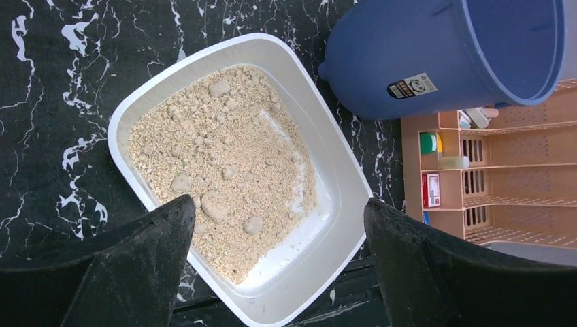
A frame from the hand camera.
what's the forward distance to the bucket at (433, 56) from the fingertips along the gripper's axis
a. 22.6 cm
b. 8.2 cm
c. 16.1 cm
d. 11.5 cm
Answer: a.
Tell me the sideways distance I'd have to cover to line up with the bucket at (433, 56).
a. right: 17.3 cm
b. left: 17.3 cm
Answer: a.
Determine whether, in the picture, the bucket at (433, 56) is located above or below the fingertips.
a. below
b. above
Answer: b.
